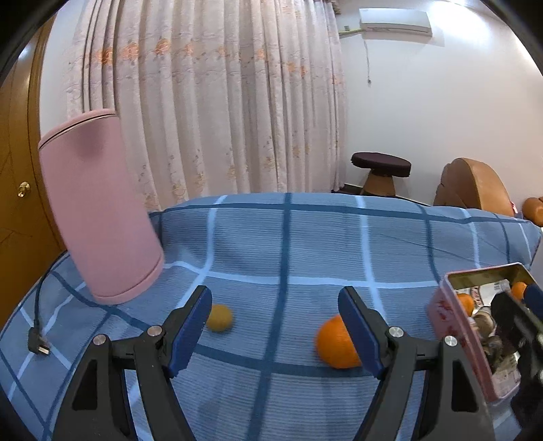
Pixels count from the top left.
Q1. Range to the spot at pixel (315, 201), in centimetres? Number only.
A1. 28.5

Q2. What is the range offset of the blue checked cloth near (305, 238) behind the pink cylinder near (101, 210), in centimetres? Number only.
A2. 9.5

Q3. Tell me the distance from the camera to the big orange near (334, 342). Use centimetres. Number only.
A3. 13.7

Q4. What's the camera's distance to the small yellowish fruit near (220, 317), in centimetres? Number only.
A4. 17.6

